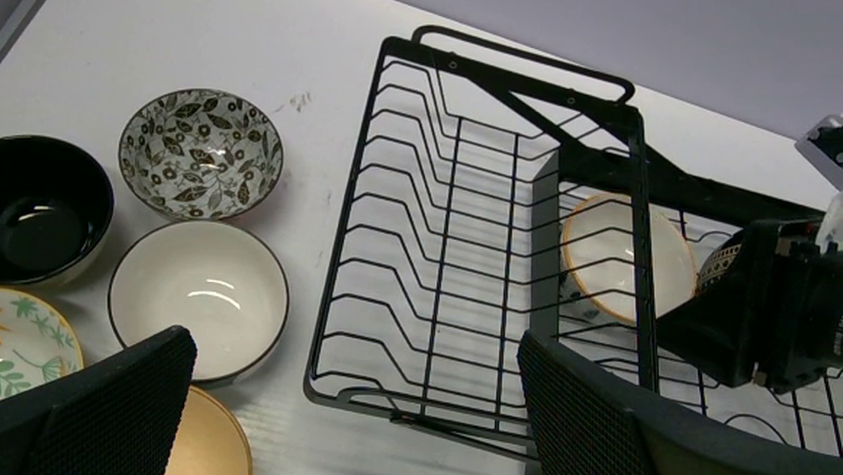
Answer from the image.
The forward distance from the fingertips along the approach axis to the black bowl at 16,214 is 209mm.
To grasp the leaf-patterned bowl at 199,153, the jaws have to slide left.
Measured left/right from the fingertips, the black bowl at 16,214 sits 260mm to the left.
The gripper's remaining advance to be level with the leaf-patterned bowl at 199,153 is 295mm.
